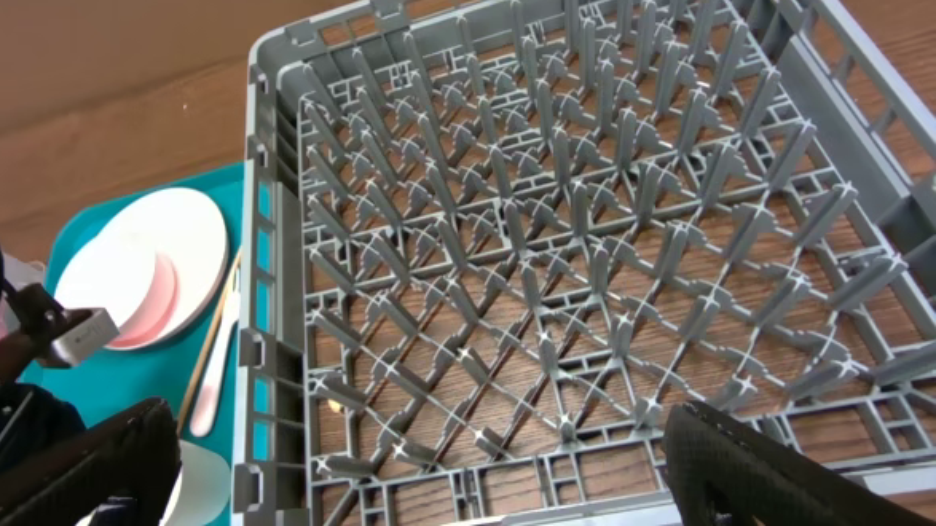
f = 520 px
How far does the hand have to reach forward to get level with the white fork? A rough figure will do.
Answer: Roughly 28 cm ahead of the tips.
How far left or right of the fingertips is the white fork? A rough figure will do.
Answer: Best guess: 20 cm to the left.
